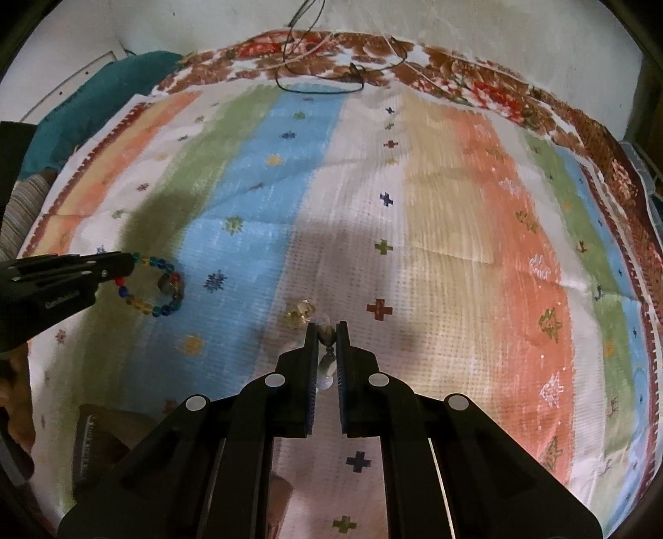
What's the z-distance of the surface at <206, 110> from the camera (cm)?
37.3

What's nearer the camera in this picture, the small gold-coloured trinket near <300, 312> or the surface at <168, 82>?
small gold-coloured trinket near <300, 312>

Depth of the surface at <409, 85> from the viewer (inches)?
17.2

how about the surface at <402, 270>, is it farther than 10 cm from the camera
Yes

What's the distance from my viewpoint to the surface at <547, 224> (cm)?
25.5

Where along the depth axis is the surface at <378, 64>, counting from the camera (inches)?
18.5

